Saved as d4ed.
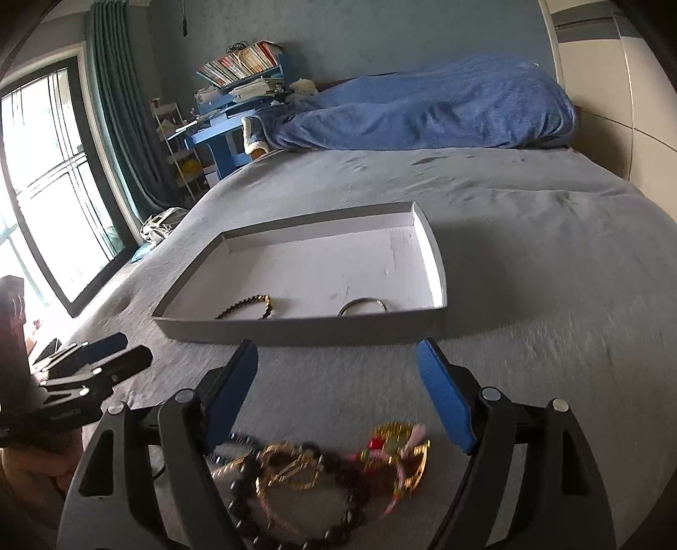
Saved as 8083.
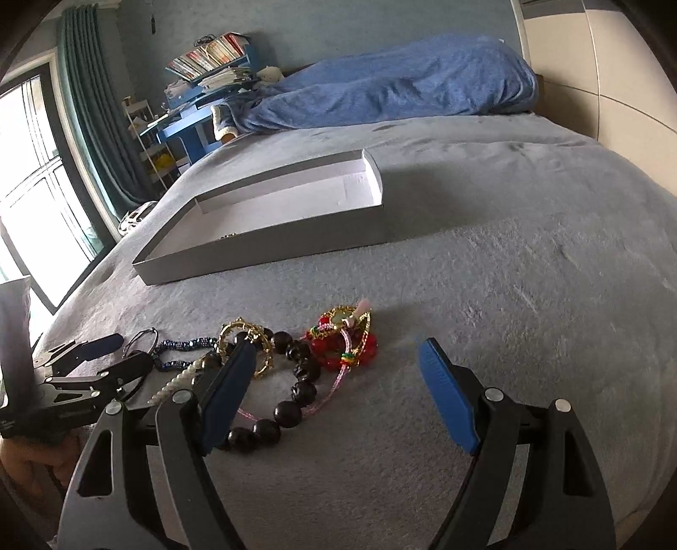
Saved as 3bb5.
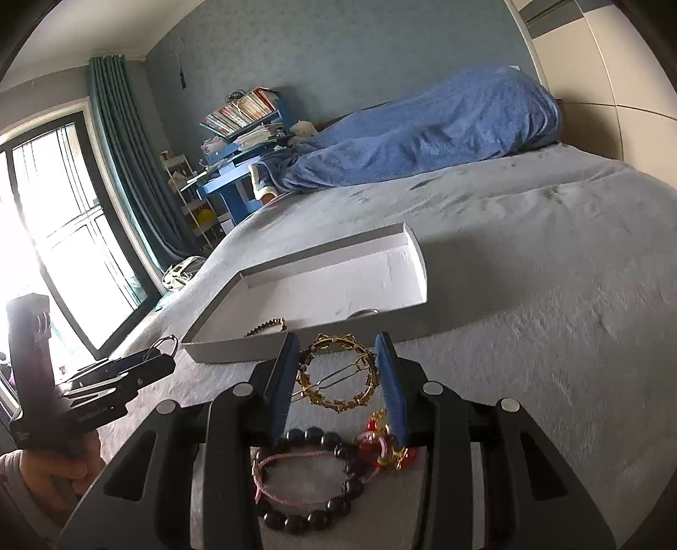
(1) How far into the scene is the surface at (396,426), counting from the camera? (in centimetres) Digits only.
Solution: 6.8
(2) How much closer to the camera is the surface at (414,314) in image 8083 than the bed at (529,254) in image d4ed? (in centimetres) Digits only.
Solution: 8.2
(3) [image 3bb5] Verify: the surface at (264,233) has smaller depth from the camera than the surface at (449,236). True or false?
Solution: false
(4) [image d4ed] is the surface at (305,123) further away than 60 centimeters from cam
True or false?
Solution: true
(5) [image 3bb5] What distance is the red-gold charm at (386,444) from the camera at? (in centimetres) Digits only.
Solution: 13.1
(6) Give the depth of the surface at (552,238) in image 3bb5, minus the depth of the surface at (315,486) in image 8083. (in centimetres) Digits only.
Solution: 15.4
